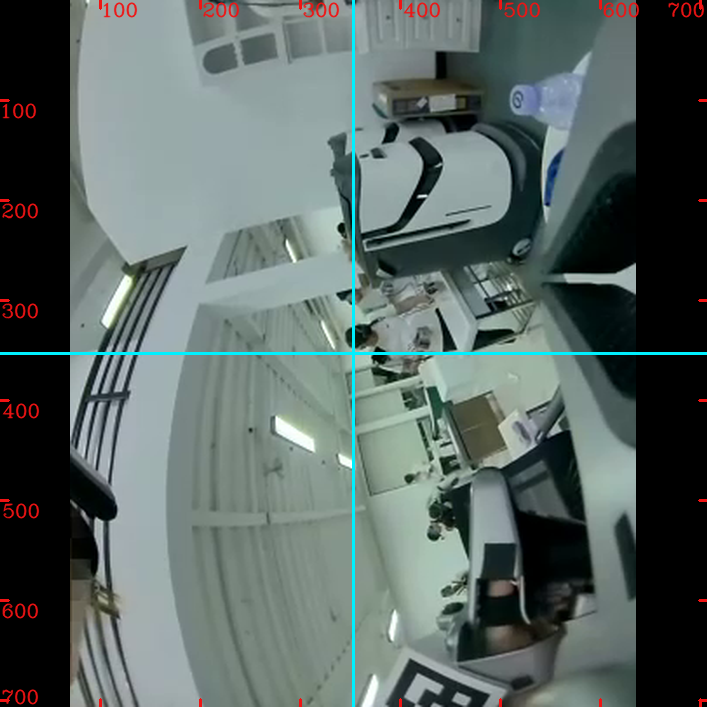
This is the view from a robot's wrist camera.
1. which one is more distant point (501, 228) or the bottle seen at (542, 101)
Point (501, 228).
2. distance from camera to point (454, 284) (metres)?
1.60 meters.
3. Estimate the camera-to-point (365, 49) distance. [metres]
0.87 meters.
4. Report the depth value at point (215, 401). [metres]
2.37 meters.
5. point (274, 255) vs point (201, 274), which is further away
Point (274, 255).
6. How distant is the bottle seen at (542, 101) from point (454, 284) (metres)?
1.57 meters.
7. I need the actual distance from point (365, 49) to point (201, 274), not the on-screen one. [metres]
2.14 meters.
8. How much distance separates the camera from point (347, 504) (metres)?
4.97 meters.
